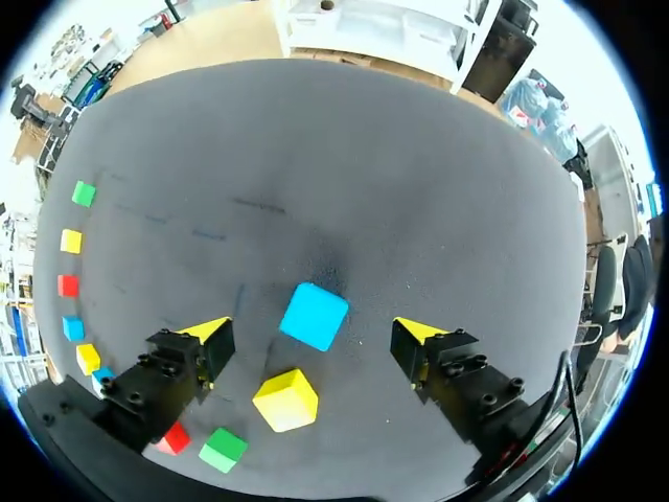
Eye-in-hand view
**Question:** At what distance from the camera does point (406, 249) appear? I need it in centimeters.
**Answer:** 14.7

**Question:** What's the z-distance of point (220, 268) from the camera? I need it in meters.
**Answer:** 0.154

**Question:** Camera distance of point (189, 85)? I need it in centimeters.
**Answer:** 19.6

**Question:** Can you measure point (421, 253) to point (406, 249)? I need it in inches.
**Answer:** 0.5

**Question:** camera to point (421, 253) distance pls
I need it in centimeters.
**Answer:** 14.6

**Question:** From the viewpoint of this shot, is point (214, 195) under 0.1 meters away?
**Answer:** no

